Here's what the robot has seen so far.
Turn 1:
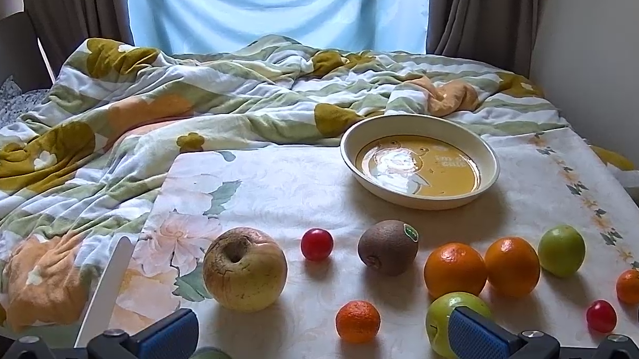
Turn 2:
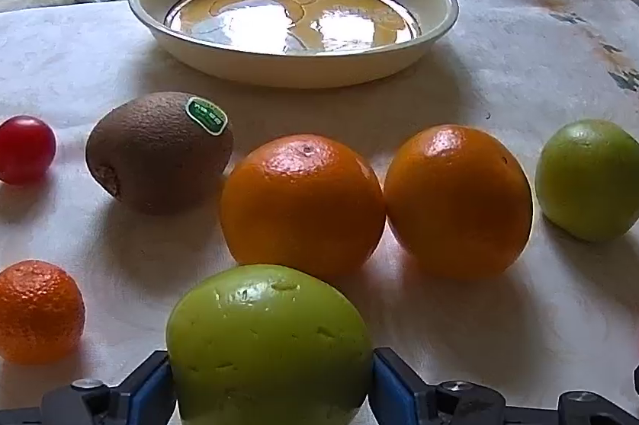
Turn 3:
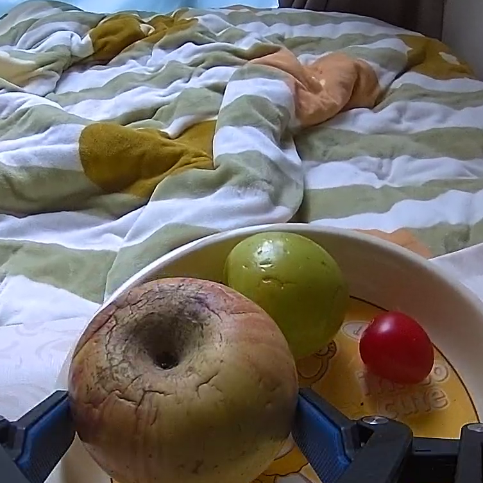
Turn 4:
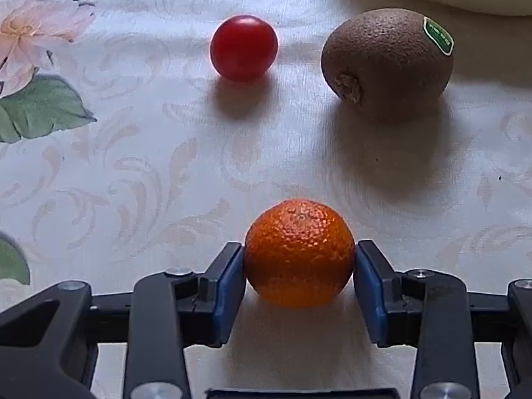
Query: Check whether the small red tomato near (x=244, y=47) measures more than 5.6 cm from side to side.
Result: No
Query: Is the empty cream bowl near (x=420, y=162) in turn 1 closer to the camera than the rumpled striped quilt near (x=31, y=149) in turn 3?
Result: Yes
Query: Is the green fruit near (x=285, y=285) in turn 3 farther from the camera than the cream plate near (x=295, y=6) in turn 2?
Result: No
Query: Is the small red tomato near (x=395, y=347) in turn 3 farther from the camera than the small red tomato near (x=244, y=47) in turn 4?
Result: No
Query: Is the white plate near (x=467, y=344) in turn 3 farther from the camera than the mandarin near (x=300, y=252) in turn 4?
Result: Yes
